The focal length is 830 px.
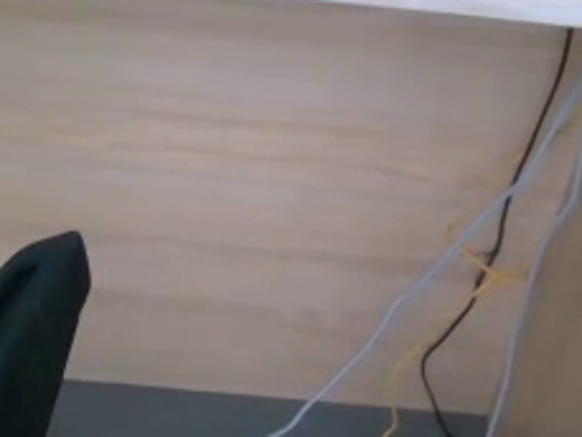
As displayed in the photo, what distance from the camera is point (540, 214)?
1.033m

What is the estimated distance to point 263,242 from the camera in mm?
1127

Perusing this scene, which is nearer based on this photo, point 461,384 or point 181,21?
point 181,21

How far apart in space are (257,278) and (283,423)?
27.5cm

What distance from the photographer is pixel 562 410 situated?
0.923m

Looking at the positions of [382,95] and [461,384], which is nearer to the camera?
[382,95]

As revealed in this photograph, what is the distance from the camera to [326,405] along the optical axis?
4.364 feet

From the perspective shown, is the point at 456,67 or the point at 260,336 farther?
the point at 260,336

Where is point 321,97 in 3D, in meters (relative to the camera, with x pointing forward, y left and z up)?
(0.972, -0.036, 0.134)

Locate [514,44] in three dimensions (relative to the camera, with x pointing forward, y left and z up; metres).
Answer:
(0.902, -0.239, 0.183)

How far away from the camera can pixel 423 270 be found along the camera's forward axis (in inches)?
44.50

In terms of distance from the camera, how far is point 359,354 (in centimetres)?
125.4

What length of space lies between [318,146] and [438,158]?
0.468 ft

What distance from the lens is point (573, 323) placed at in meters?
0.914

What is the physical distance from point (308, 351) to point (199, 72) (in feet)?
1.606

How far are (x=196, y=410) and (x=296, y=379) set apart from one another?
0.165 m

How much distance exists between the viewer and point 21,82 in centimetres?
100.3

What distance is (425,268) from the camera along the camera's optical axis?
1126mm

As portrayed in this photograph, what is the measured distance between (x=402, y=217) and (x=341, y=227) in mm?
80

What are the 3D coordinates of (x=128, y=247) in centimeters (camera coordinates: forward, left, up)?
(116.2, 21.8, -4.3)

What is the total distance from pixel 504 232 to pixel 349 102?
270 mm
